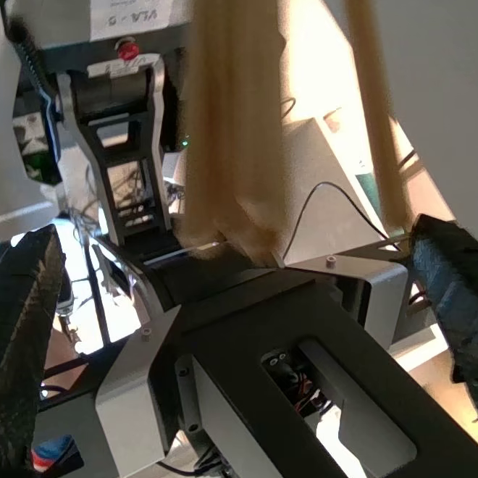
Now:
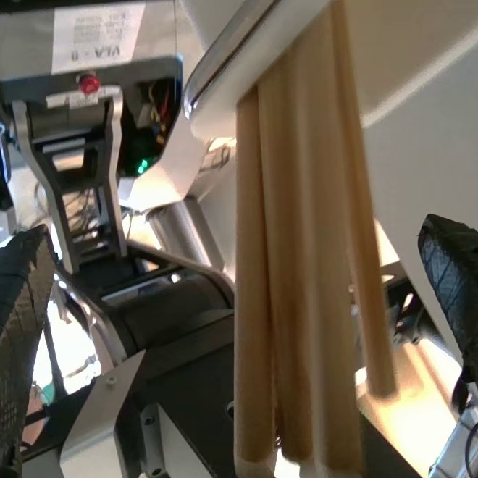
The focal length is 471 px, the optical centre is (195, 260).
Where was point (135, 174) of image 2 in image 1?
[178, 149]
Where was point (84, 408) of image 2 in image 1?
[120, 356]
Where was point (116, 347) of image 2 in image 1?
[154, 303]
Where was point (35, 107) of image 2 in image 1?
[78, 78]
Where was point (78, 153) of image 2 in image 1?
[123, 128]
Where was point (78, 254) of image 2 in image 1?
[123, 227]
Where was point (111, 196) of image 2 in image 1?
[154, 169]
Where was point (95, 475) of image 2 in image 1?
[130, 421]
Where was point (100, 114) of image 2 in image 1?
[142, 85]
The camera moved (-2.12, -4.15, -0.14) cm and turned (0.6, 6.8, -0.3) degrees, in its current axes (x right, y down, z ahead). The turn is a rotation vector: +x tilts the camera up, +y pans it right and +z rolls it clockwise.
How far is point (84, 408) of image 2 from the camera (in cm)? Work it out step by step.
In image 1: (120, 356)
Lens distortion: small
Corrected for the turn = (120, 356) rotated by (-0.6, -6.8, 0.3) degrees = (61, 363)
Disparity in y = 363 - 408 = -45 px
Pixels from centre = 363 - 260 = 103 px
Depth = (focal length * move down - pixels from centre * move ahead) / disparity = (471 * (-4.15) - 103 * (-0.14)) / (-45) = (-1954.65 - (-14.42)) / (-45) = -1940.23 / (-45) = 43.1 cm
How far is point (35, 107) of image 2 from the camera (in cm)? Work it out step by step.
In image 1: (78, 78)
Lens distortion: small
Corrected for the turn = (78, 78) rotated by (-0.6, -6.8, 0.3) degrees = (18, 76)
Disparity in y = 76 - 107 = -31 px
Pixels from centre = 76 - 260 = -184 px
Depth = (focal length * move down - pixels from centre * move ahead) / disparity = (471 * (-4.15) - (-184) * (-0.14)) / (-31) = (-1954.65 - 25.76) / (-31) = -1980.41 / (-31) = 63.9 cm
